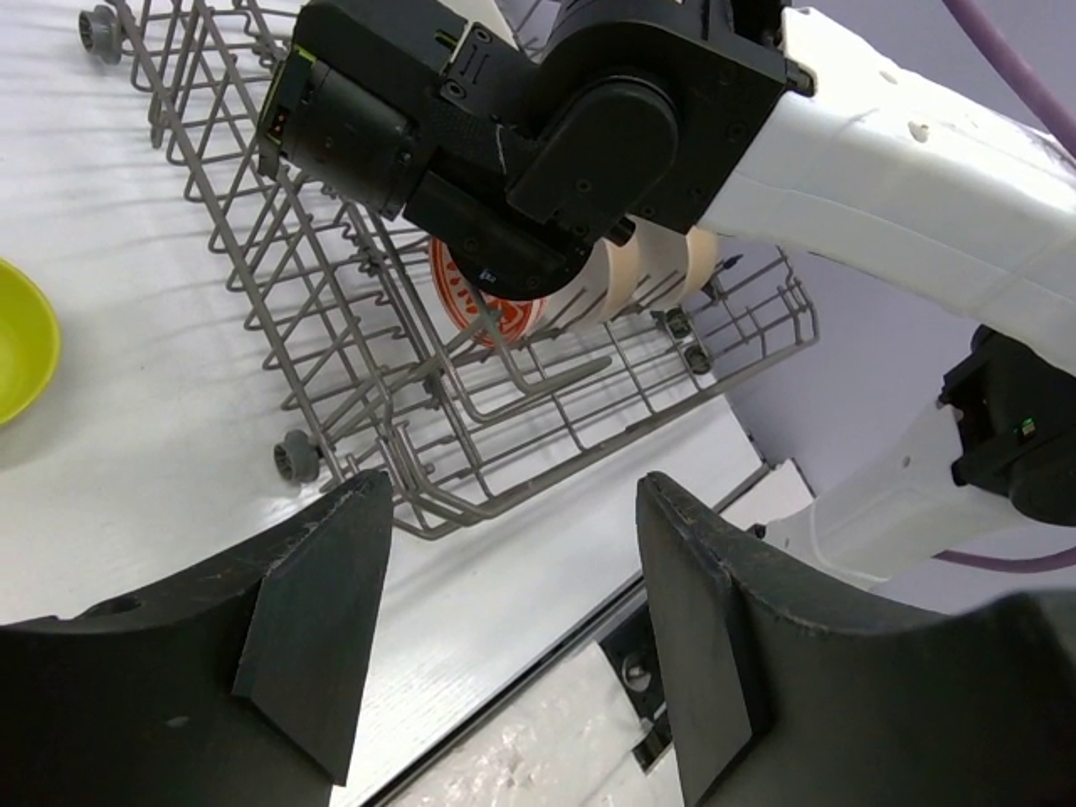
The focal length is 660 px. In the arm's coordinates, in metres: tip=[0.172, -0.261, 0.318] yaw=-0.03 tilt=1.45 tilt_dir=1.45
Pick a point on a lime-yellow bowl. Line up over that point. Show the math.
Lime-yellow bowl: pixel (27, 318)
Where the gripper would land: (215, 672)
Error right in the picture ≈ -0.141 m
Error up in the picture ≈ 0.162 m
Picture right, in the arm's axes = (cos(yaw), sin(yaw)) = (cos(-0.03), sin(-0.03)) = (1.000, -0.030)
Picture up, in the arm's axes = (-sin(yaw), cos(yaw)) = (0.030, 1.000)
Move = error right × picture right + error up × picture up = -0.141 × (1.000, -0.030) + 0.162 × (0.030, 1.000) = (-0.136, 0.166) m
New position = tip + move = (0.172, -0.261) + (-0.136, 0.166) = (0.036, -0.095) m
Distance to move = √((-0.136)² + 0.166²) = 0.215 m
Already lined up (within 0.02 m)? 0.215 ≥ 0.02, so no
